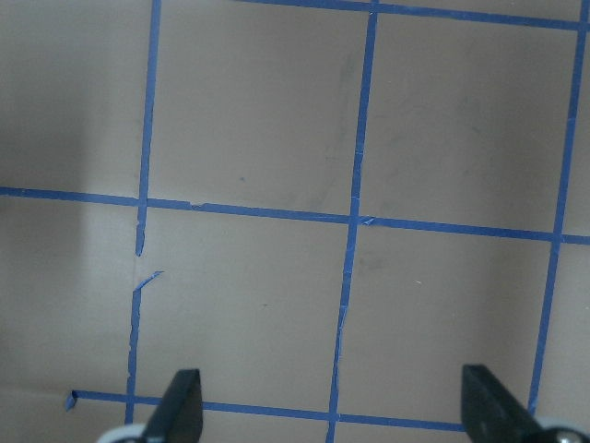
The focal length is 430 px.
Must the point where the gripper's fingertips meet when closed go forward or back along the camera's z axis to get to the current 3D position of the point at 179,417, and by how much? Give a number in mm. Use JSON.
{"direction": "back", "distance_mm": 41}

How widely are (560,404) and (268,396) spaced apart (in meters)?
0.35

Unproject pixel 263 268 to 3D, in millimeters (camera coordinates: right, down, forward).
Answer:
(-39, 52, 498)

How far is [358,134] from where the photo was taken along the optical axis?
1.590 ft

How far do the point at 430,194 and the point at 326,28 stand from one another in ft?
0.72

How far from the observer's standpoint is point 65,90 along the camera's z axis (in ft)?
1.58

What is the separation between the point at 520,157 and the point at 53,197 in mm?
537

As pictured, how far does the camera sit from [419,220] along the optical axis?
492mm

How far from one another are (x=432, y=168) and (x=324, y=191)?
12.6 cm

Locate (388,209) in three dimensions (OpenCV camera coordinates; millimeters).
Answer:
(106, -16, 491)

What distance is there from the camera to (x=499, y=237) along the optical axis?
1.619 feet

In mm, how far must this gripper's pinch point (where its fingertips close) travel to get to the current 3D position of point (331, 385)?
375

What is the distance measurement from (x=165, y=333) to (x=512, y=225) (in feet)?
1.39

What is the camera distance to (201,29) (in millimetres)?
476

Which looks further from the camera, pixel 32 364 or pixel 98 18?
pixel 32 364

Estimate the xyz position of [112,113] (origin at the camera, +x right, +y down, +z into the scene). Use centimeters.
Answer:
(-20.9, -12.5, 48.4)

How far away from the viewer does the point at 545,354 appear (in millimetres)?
505

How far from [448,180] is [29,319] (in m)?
0.52

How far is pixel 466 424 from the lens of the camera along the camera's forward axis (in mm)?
141

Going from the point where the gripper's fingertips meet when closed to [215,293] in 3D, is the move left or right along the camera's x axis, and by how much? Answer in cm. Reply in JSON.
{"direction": "left", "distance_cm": 10.7}

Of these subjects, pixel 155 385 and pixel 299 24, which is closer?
pixel 299 24

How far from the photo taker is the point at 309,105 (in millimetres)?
482

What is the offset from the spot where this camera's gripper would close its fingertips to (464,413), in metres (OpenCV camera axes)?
(0.045, 0.007, -0.016)

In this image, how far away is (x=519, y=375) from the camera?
50.7 centimetres
